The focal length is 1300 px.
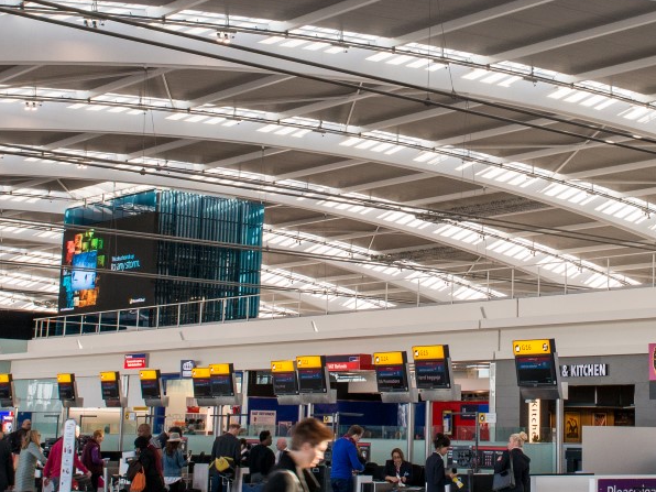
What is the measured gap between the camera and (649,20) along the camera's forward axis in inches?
955

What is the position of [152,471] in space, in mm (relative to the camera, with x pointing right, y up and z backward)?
(-2103, -2735, -16447)

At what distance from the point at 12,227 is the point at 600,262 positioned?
2322 centimetres

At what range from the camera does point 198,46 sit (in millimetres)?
26754

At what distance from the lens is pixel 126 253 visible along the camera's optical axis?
42290mm

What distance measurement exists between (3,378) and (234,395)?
10774mm

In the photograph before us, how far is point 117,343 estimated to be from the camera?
4219cm

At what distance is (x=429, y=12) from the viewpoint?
2467 cm

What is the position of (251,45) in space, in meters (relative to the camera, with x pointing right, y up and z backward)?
(-1.52, 4.05, -26.48)

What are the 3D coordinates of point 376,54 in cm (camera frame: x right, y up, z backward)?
(104, 403, -2730)

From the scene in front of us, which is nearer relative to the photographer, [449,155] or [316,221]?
[449,155]

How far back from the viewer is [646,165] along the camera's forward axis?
35.0 metres

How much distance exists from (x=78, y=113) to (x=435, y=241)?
63.8ft

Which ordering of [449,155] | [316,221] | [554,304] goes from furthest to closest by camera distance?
[316,221]
[449,155]
[554,304]

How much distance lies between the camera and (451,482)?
50.8ft

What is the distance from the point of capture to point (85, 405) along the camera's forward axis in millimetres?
41999

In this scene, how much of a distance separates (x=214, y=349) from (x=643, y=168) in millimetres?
13593

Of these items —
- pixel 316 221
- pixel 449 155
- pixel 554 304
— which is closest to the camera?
pixel 554 304

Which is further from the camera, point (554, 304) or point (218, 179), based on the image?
point (218, 179)

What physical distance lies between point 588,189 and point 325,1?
17.8m

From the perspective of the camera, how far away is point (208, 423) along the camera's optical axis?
116ft

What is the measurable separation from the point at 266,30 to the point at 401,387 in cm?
763
